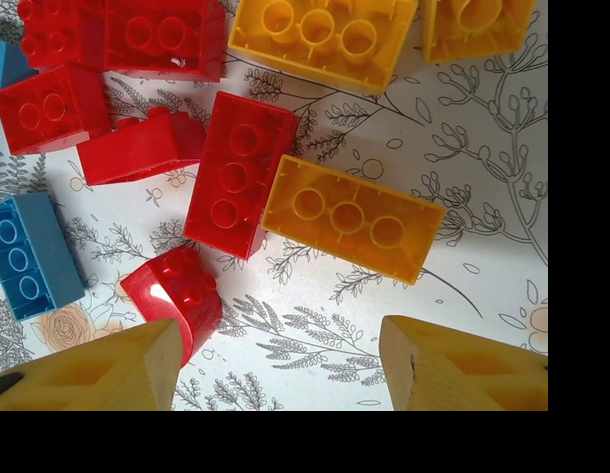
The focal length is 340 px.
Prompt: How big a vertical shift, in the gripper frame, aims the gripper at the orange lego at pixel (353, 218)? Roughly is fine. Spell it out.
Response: up one centimetre

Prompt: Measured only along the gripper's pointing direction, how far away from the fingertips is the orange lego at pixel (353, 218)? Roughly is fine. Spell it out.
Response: five centimetres

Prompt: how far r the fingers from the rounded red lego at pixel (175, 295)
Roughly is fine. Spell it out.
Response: seven centimetres

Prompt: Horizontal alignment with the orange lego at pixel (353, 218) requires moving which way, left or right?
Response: right

